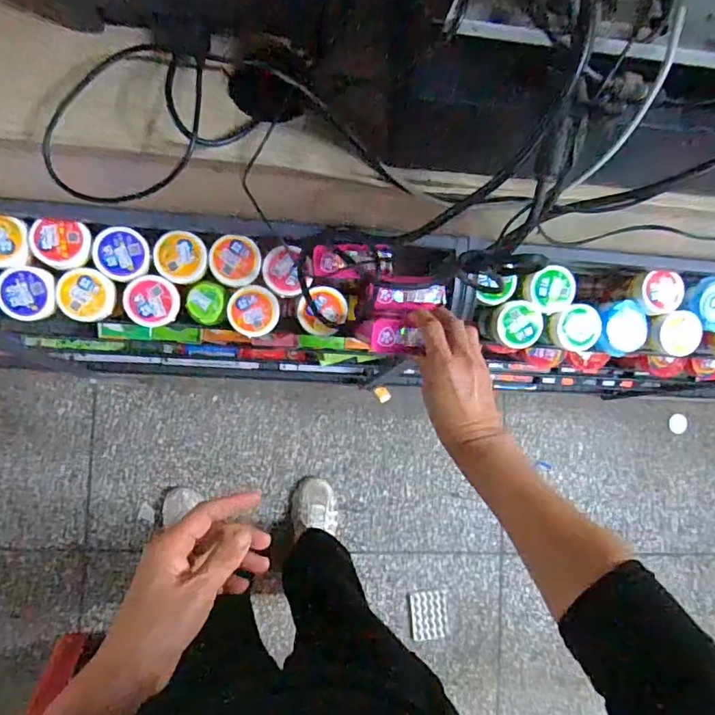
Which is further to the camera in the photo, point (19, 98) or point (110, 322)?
point (110, 322)

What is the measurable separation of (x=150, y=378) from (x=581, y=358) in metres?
0.937

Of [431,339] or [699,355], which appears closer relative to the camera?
[431,339]

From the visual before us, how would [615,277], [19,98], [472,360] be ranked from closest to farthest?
[19,98] < [472,360] < [615,277]

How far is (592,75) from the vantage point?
0.313 m

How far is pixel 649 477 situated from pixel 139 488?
1314mm

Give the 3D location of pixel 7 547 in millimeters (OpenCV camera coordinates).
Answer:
(-781, 425, 1179)

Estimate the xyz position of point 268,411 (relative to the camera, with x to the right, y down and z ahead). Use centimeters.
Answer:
(-21.5, 13.1, 128.0)

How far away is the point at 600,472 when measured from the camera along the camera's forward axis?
140.2 cm

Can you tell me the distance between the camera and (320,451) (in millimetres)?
1294

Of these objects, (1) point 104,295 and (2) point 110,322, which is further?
(2) point 110,322

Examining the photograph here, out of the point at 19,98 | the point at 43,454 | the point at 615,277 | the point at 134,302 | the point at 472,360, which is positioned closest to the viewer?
the point at 19,98

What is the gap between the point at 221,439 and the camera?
4.136ft

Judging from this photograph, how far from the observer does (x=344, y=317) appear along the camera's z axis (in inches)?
23.05

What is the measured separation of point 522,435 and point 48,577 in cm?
117.6

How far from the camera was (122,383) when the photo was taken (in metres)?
1.231

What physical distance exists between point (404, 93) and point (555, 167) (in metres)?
0.148

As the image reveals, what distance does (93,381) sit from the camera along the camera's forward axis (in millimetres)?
1214

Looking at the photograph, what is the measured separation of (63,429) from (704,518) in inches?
65.38

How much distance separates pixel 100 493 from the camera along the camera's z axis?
3.994ft

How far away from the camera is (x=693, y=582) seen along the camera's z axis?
1.429 m

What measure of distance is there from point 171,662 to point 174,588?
0.153 feet

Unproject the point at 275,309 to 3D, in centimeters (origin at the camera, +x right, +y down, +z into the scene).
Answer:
(-8.9, -5.1, 57.6)
